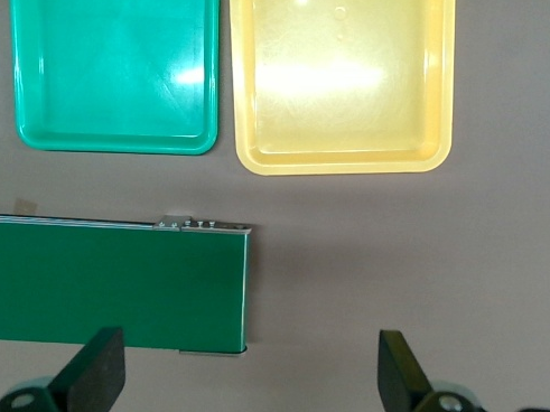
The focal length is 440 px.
Quick one: depth of pixel (296,19)? Round it. around 53 cm
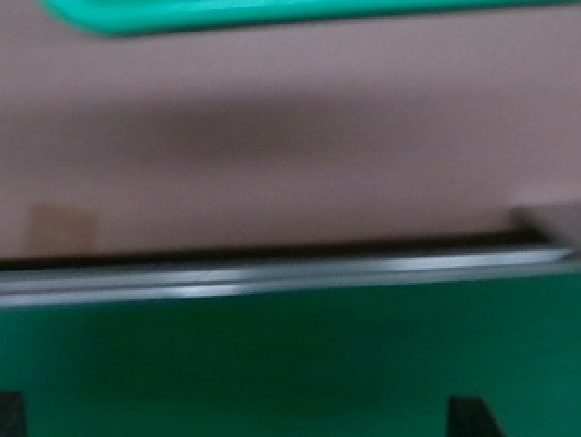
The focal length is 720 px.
Quick one: depth of pixel (357,432)? Round it. around 25 cm
